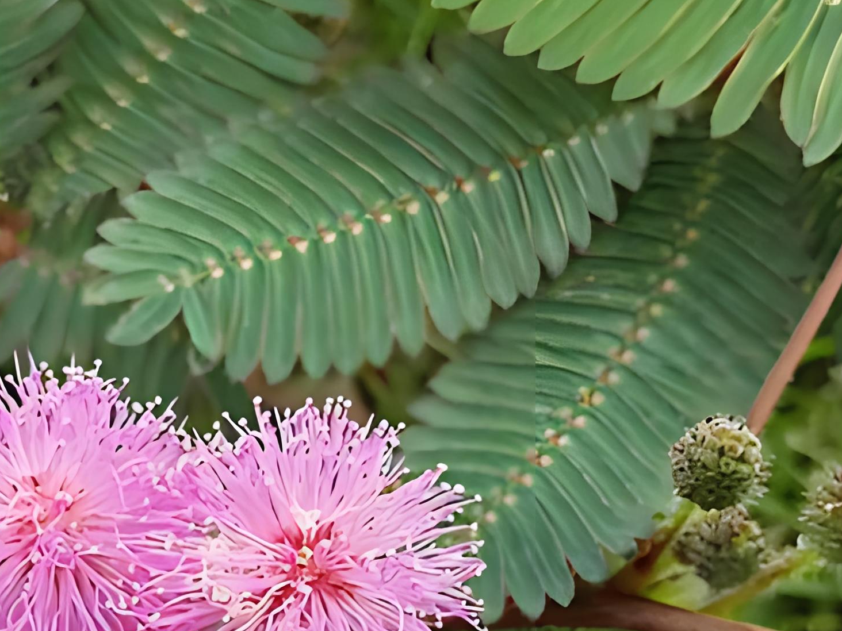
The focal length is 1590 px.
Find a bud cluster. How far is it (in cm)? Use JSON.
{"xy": [741, 476], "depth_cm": 8.9}
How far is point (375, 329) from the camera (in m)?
0.095
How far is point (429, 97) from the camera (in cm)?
9.7
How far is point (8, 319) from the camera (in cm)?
10.2
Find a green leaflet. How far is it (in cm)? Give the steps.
Location: (375, 216)
Edges: (87, 300), (654, 122)
Apparent size = √((654 − 87)² + (300 − 122)²) = 594 px
Physical size ≈ 3.6 cm
Depth = focal length × physical size ÷ apparent size = 1590 × 3.6 ÷ 594 = 9.6 cm
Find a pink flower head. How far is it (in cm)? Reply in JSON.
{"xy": [311, 581], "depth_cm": 8.5}
